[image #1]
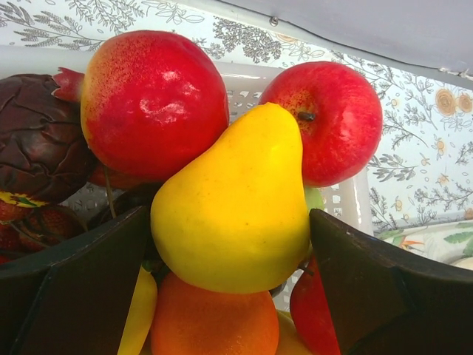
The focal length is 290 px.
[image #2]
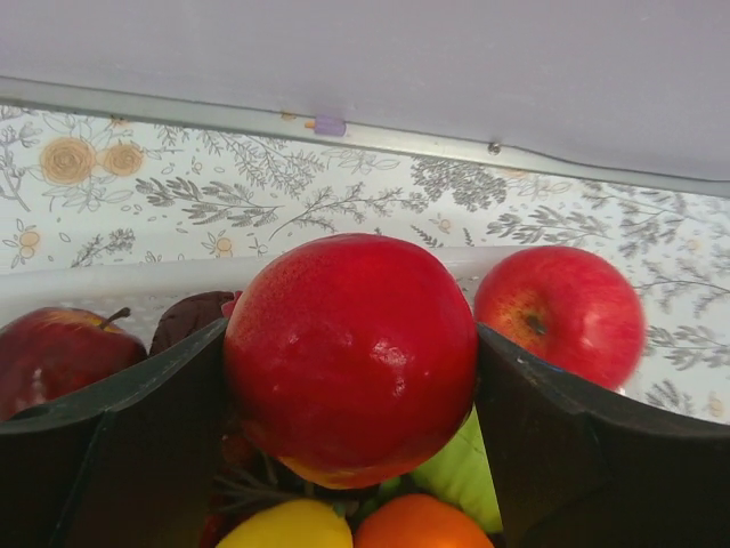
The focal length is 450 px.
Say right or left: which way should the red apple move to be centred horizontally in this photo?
left
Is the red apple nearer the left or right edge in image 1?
right
